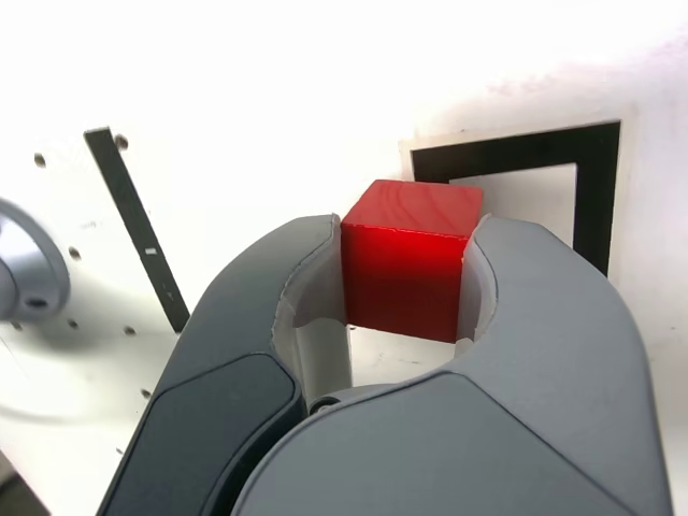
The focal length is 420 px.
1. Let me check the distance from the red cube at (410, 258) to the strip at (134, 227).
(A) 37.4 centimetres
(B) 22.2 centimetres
(B)
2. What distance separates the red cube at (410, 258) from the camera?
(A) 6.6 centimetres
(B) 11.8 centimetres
(B)
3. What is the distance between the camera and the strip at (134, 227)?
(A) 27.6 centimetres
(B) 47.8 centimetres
(A)
